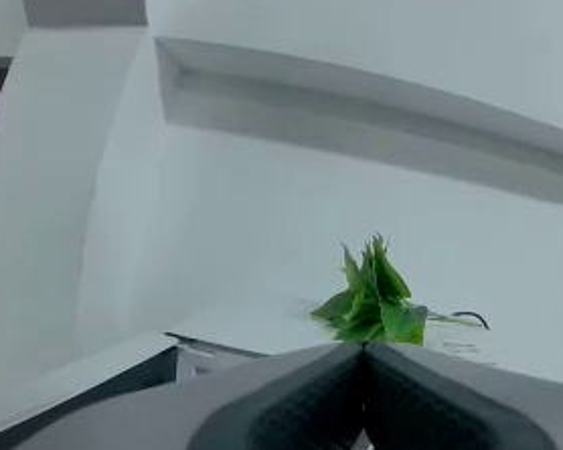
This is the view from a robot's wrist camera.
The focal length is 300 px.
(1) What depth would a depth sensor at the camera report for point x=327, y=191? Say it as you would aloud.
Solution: seven hundred twenty-six millimetres
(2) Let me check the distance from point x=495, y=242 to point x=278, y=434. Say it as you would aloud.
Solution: eight hundred twenty-five millimetres
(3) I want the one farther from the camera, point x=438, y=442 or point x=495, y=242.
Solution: point x=495, y=242
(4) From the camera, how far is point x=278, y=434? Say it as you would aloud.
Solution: seventy-two millimetres
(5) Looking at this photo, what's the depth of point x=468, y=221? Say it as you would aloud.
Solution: six hundred eighty-seven millimetres
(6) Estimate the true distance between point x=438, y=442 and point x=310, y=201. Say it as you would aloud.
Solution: six hundred seventy-four millimetres
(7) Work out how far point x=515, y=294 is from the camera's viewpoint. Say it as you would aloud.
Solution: six hundred sixty-seven millimetres
